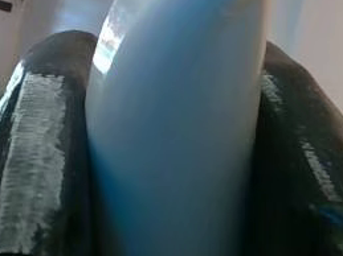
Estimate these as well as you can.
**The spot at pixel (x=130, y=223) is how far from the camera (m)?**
0.065

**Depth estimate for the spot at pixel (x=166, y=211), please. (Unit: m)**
0.065

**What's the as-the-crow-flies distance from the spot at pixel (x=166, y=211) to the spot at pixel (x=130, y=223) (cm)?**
0.4

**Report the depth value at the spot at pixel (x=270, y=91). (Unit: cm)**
6.8

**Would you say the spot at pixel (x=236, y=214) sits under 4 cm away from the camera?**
No

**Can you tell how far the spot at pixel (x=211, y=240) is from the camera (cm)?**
6.9

